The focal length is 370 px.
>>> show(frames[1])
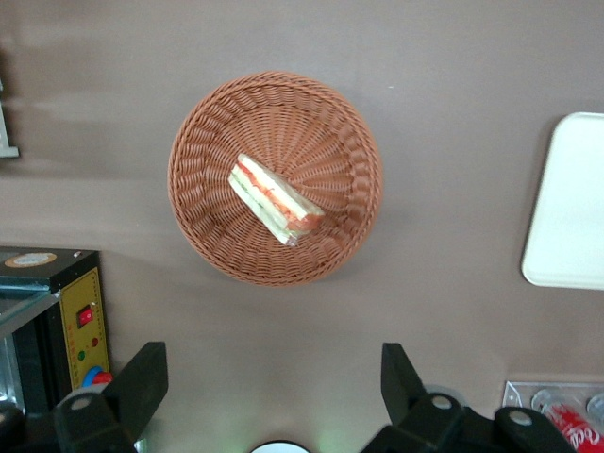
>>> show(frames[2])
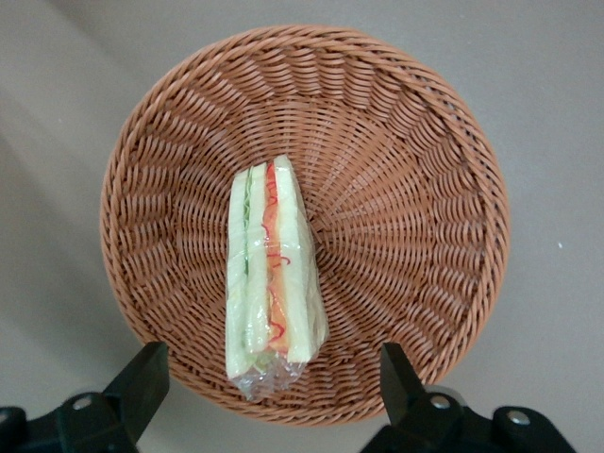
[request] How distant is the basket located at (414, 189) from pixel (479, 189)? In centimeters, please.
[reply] 5.3
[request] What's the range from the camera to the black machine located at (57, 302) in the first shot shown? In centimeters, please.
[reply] 47.8
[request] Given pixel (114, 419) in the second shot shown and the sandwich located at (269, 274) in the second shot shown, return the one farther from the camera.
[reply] sandwich located at (269, 274) in the second shot shown
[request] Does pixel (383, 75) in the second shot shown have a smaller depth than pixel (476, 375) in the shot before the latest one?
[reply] yes
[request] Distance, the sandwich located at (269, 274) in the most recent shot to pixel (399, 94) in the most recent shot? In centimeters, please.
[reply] 14.7
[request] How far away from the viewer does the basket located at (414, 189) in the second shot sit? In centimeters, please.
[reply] 28.3
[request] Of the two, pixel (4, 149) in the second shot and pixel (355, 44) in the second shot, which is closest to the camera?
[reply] pixel (355, 44) in the second shot
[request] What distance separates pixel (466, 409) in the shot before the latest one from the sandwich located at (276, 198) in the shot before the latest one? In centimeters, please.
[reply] 37.3
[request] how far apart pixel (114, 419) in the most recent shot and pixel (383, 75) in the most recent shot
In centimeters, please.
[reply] 23.1
